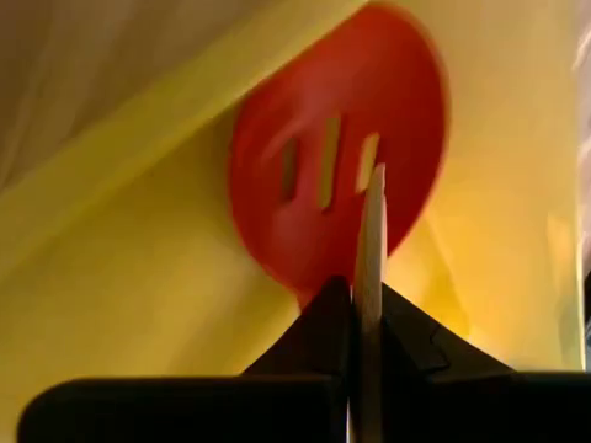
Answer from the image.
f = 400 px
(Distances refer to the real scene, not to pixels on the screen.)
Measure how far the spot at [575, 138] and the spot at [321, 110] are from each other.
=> 7.1 inches.
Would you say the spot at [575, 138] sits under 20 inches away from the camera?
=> Yes.
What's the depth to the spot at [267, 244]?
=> 4.8 inches.
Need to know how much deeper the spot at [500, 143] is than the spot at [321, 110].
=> 2.5 inches.
